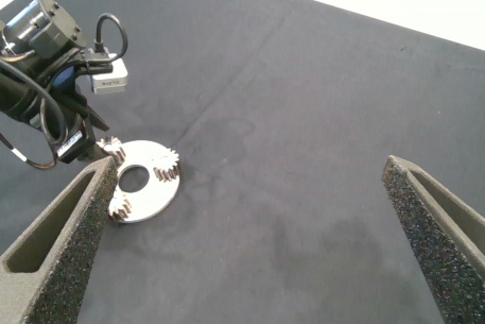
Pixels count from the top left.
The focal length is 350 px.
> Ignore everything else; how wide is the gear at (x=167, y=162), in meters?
0.037
